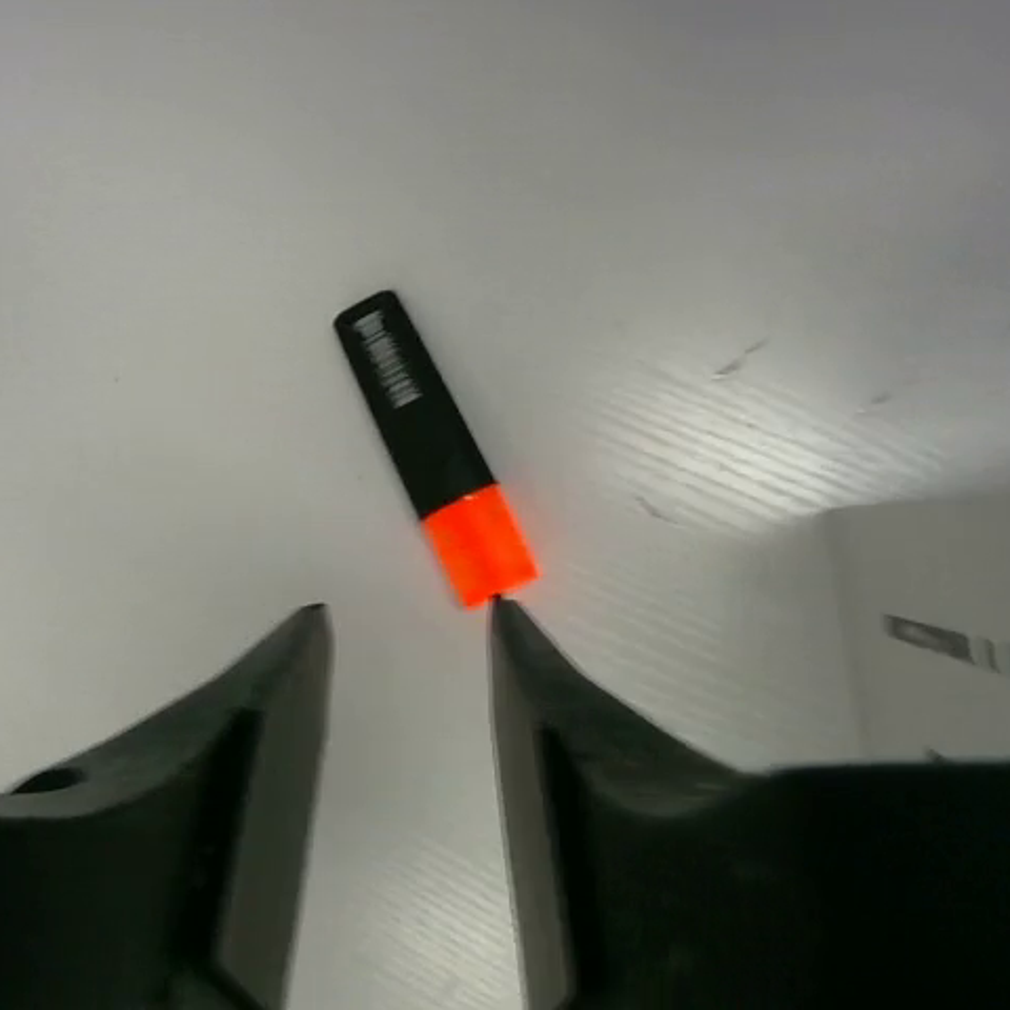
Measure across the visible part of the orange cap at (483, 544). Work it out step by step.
Physical size: about 2.6 cm
Edges: (443, 564), (519, 528)
Size in pixels = sqrt((519 - 443)^2 + (564 - 528)^2) = 84 px
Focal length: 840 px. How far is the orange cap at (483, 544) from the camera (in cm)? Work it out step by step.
Depth = focal length * physical size / size in pixels = 840 * 2.6 / 84 = 26.0 cm
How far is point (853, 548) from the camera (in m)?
0.232
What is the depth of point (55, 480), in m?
0.291
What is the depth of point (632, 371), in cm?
26.1
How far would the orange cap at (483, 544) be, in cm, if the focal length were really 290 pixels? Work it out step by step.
Depth = focal length * physical size / size in pixels = 290 * 2.6 / 84 = 9.0 cm
